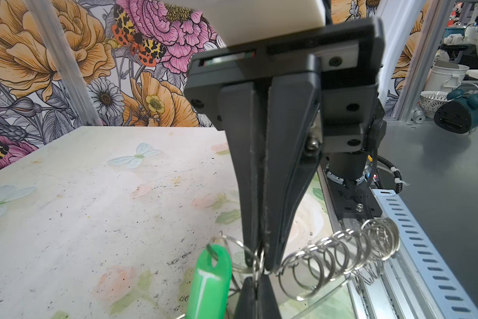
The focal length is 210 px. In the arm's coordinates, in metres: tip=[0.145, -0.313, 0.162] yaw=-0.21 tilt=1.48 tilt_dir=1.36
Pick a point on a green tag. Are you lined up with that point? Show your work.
Green tag: at (206, 300)
Going straight down, the gripper lands at: (255, 290)
Gap right in the picture: about -0.019 m
Gap up in the picture: about -0.008 m
Picture right, in the arm's axes = (cos(yaw), sin(yaw)) = (cos(-0.21), sin(-0.21)) = (0.978, -0.208)
Picture up, in the arm's axes = (-sin(yaw), cos(yaw)) = (0.208, 0.978)
Move = gap right * picture right + gap up * picture up = -0.019 * (0.978, -0.208) + (-0.008) * (0.208, 0.978) = (-0.020, -0.004) m
Goal = tip + move = (0.145, -0.313) + (-0.020, -0.004) = (0.125, -0.317) m
Distance to move = sqrt((-0.020)^2 + (-0.004)^2) = 0.02040 m
Lined up (within 0.02 m)? 0.02040 >= 0.02, so no
